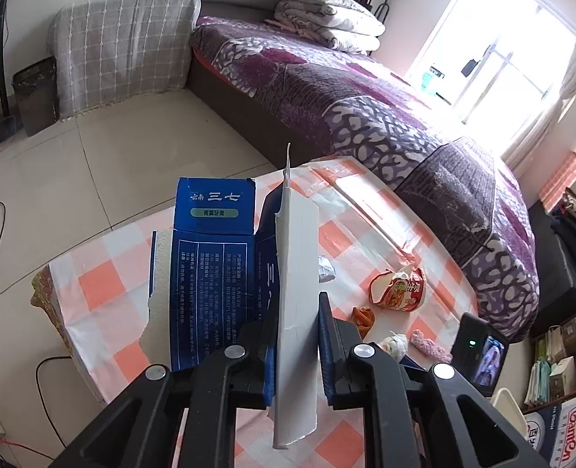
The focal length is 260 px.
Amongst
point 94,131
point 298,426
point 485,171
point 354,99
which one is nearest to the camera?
point 298,426

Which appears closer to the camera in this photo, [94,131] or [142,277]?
[142,277]

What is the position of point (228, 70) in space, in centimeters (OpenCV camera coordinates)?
(-23.5, -62.6, 83.5)

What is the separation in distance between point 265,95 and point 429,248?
2.212 feet

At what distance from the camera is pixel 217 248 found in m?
0.129

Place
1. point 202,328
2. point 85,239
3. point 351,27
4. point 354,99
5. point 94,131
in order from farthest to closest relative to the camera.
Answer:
point 351,27
point 94,131
point 354,99
point 85,239
point 202,328

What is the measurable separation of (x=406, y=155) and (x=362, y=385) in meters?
0.637

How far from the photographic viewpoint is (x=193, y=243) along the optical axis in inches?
5.03

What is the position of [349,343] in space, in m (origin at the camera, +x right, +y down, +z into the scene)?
(0.021, 0.038, 0.083)

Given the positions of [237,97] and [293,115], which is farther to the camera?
[237,97]

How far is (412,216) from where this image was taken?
553 millimetres

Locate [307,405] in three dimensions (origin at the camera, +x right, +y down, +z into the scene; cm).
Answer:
(0.7, 7.0, 8.9)

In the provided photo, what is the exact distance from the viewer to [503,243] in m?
0.499

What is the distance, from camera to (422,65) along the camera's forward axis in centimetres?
200.2

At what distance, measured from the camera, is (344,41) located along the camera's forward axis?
1.286 m

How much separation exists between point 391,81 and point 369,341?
1486 mm

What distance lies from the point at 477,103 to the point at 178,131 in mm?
2520

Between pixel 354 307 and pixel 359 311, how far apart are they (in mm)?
11

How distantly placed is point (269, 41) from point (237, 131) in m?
0.457

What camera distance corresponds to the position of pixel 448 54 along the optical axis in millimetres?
1746

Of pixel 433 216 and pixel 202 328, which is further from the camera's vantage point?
pixel 433 216

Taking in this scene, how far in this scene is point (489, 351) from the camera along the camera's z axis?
0.507ft

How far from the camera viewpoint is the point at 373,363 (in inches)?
2.67
